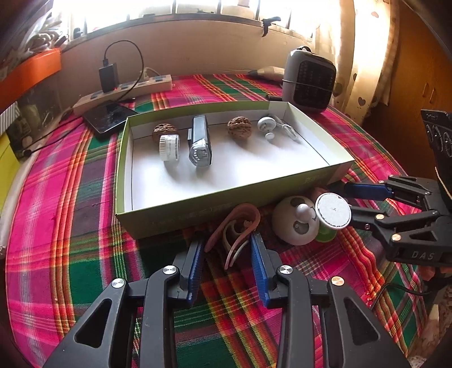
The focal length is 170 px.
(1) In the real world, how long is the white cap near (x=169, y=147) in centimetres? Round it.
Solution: around 3 centimeters
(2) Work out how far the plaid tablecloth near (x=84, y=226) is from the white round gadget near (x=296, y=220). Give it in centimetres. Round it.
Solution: around 19 centimeters
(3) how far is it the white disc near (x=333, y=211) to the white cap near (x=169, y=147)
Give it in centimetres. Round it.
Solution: around 16 centimeters
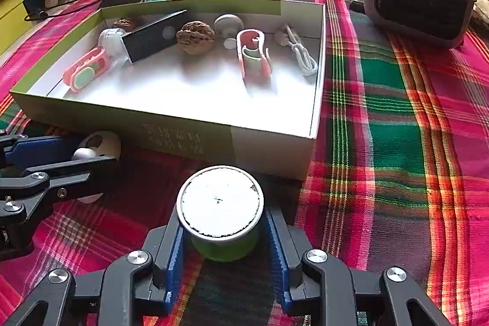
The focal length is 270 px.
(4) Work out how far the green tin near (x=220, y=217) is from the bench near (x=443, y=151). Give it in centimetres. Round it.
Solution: around 15 centimeters
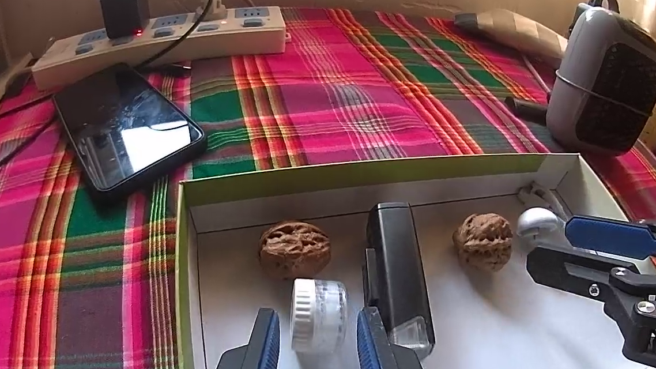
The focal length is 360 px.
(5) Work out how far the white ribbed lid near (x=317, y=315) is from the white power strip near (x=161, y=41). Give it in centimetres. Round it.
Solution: around 28 centimeters
